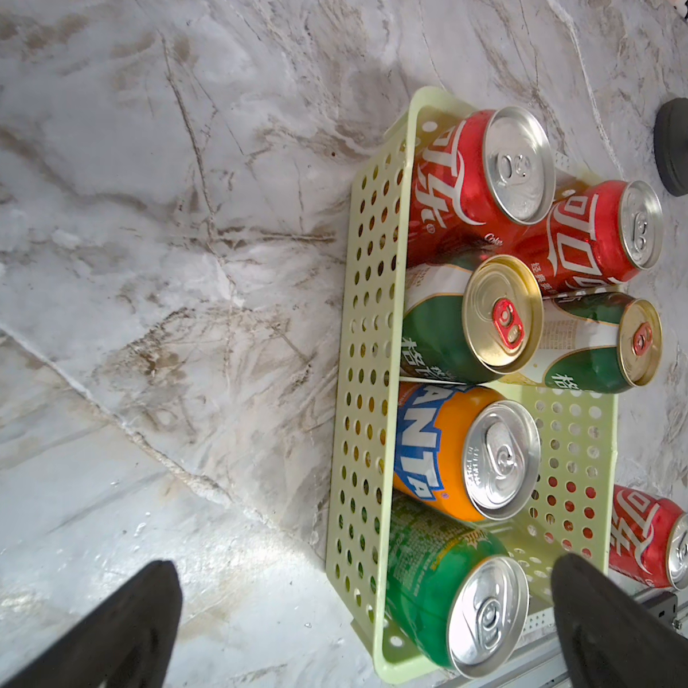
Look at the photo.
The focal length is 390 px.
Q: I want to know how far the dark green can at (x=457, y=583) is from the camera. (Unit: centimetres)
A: Around 17.8 cm
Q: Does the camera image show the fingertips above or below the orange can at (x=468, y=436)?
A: Below
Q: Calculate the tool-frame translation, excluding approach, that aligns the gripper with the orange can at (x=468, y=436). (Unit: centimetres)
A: 4.7 cm to the right and 2.1 cm down
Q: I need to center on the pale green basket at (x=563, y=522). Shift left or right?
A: Right
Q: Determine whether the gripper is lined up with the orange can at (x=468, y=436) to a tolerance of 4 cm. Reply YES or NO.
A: NO
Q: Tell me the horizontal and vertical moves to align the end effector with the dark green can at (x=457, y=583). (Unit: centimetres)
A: 4.3 cm to the right and 7.9 cm down
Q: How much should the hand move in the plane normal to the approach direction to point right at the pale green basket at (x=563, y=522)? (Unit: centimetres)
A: 16.5 cm to the right and 17.0 cm down
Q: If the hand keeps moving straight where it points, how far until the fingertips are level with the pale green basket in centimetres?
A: Around 16.7 cm
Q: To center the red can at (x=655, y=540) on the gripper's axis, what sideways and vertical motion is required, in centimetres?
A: 21.8 cm to the right and 15.7 cm down
